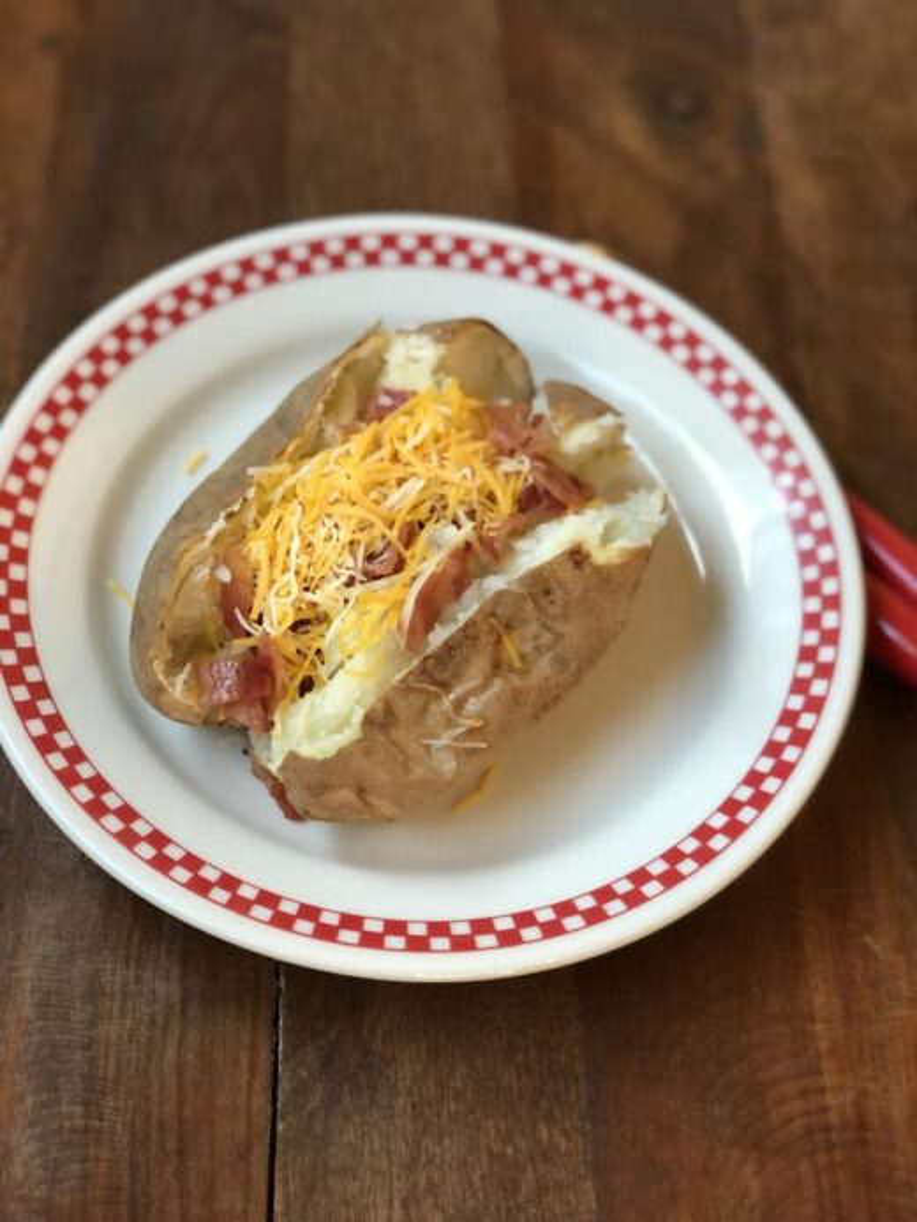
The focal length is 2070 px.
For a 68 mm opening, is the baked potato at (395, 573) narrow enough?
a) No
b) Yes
a)
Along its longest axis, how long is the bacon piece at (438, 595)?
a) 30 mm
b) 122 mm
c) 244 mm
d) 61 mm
a)
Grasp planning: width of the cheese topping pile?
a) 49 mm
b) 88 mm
a)
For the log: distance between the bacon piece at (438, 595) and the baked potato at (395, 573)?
12 mm.
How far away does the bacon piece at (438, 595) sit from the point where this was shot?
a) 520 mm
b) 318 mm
a)
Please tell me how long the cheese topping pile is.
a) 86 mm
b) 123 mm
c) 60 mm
a)
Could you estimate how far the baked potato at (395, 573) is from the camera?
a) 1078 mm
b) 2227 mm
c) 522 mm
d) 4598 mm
c)
